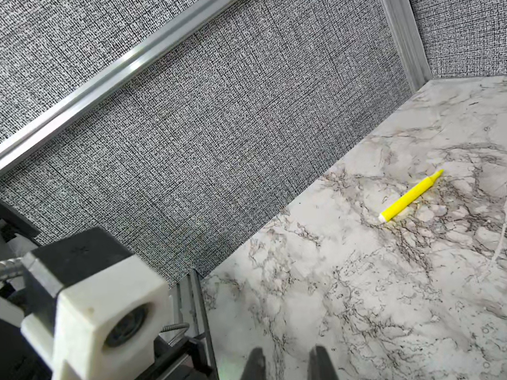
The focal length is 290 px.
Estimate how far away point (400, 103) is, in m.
0.792
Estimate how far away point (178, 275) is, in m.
0.680
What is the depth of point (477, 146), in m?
0.462
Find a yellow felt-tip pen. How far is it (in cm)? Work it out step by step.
Position in the image: (424, 185)
Endpoints: (380, 220), (442, 170)
Apparent span = √((442 − 380)² + (220 − 170)²) = 80 px
True span ≈ 12.2 cm
Depth = focal length × true span ÷ apparent span = 290 × 12.2 ÷ 80 = 44.2 cm
